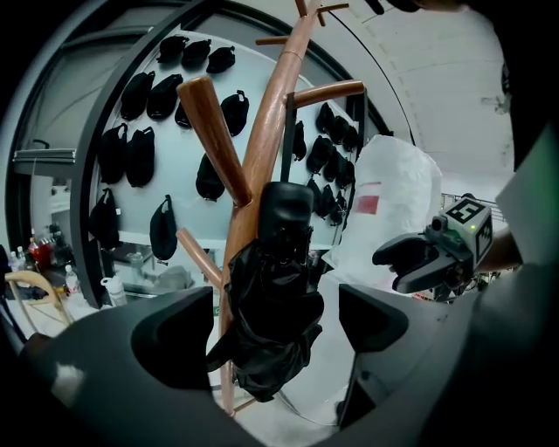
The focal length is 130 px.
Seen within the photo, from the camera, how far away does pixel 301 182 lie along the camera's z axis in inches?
32.71

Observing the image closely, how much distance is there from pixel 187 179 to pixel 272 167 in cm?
59.8

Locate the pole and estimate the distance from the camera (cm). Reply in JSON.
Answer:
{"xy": [271, 131], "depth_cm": 10.8}

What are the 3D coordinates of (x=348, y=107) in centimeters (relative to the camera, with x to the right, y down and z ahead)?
(74.4, -123.7, 104.7)

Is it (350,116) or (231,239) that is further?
(350,116)

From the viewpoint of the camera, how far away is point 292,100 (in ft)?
0.348

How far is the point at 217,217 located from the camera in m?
0.625

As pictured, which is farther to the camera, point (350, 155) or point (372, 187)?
point (350, 155)

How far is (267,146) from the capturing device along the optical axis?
0.110 meters

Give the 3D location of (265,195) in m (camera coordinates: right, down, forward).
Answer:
(-0.010, -0.019, 0.091)

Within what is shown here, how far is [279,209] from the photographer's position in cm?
8.6

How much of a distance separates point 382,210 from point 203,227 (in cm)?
72.0

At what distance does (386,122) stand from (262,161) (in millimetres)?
2443

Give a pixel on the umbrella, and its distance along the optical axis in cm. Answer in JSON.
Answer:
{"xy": [271, 313], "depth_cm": 8.9}

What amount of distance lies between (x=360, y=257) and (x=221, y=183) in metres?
0.609

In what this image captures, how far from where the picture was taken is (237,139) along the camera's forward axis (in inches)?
23.18

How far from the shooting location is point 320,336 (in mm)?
376

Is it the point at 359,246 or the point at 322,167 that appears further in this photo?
the point at 322,167

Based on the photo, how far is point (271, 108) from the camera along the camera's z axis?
10.5 centimetres
